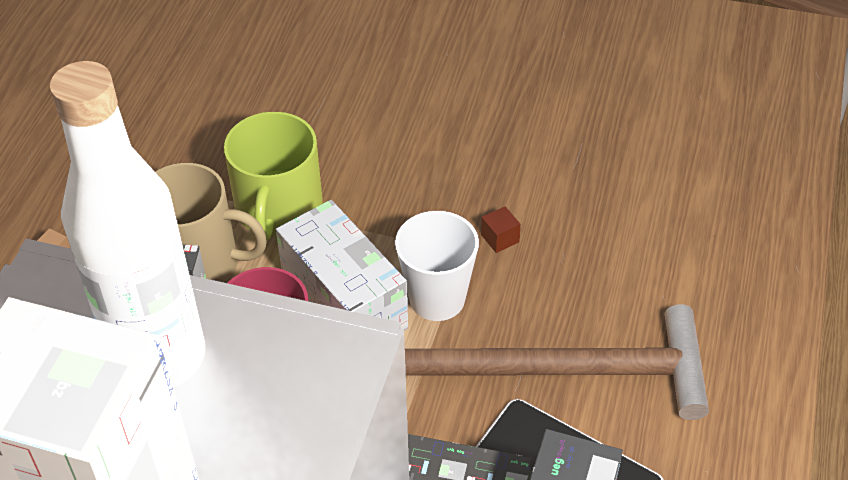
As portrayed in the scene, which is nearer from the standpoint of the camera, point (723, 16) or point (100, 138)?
point (100, 138)

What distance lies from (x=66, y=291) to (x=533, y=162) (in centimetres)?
63.9

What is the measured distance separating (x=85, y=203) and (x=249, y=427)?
0.181m

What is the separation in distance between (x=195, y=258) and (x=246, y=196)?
0.399 feet

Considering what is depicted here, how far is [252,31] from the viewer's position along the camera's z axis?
152.1 cm

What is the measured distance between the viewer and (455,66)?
58.22 inches

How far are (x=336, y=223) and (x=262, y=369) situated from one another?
424mm

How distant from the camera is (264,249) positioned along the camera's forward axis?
4.113 feet

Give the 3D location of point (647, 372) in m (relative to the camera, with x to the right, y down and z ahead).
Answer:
(0.203, 0.120, 1.191)

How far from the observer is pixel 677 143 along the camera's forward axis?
1.397 meters

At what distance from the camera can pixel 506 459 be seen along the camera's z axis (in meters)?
1.063

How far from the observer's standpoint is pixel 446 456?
3.497ft

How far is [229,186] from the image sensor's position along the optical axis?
1363mm

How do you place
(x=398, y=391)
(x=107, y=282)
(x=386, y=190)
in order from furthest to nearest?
(x=386, y=190), (x=398, y=391), (x=107, y=282)

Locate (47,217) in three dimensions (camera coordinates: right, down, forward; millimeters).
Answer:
(-384, -23, 1338)

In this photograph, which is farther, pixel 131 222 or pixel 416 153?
pixel 416 153

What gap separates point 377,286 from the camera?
3.873 feet
